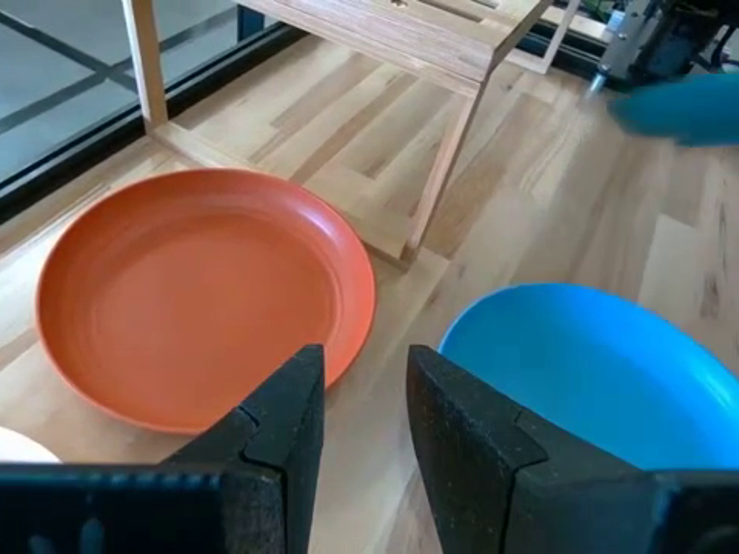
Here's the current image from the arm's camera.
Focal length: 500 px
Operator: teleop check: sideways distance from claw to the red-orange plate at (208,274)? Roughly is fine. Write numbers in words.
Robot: left nine centimetres
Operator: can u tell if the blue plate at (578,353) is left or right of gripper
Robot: right
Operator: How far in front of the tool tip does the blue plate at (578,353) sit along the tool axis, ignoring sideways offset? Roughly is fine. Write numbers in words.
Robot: twenty centimetres
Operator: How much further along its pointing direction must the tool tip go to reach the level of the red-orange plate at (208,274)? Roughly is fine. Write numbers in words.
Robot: twenty-two centimetres
